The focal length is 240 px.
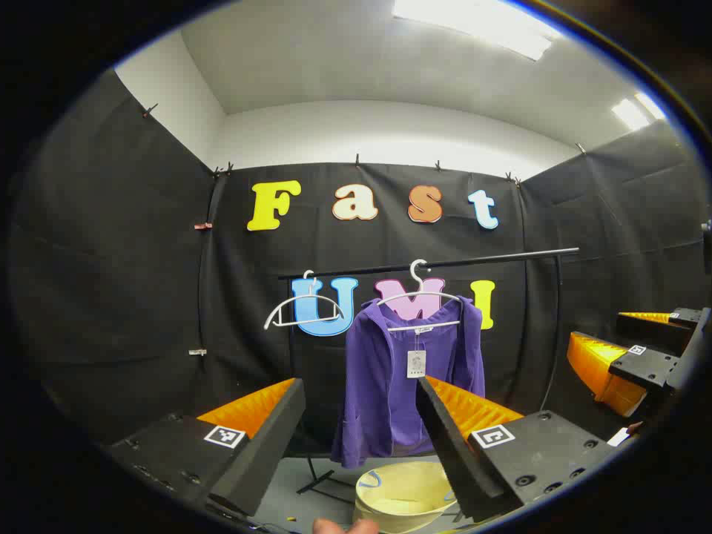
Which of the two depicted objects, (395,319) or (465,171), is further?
(465,171)

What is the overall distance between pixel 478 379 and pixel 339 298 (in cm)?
74.4

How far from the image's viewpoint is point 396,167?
1303mm

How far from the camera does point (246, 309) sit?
43.77 inches

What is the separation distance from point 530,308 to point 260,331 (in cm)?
147.3

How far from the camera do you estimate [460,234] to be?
3.942 ft

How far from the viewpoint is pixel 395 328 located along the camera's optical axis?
58.5 cm

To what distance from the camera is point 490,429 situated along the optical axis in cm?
6.4

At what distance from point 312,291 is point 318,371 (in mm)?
453

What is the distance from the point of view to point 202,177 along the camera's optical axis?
1.08 m

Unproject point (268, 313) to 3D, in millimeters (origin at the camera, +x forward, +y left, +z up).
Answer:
(1119, 444, -264)

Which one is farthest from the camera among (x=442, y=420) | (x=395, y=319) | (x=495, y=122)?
(x=495, y=122)

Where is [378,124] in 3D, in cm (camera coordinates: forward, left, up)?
(168.0, -18.7, 138.6)

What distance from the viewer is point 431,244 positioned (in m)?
1.19

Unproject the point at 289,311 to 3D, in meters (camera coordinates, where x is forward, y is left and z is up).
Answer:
(1.109, 0.325, -0.244)

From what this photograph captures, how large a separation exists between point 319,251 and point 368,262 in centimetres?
25.7

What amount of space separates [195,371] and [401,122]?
2.48 m

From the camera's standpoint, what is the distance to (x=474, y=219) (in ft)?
4.01

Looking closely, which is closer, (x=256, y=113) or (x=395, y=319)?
(x=395, y=319)

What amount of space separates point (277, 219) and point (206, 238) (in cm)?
42.7

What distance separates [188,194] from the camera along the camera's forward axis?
964 millimetres

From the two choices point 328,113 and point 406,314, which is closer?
point 406,314

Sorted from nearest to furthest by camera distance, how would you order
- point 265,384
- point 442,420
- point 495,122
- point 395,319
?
point 442,420
point 395,319
point 265,384
point 495,122
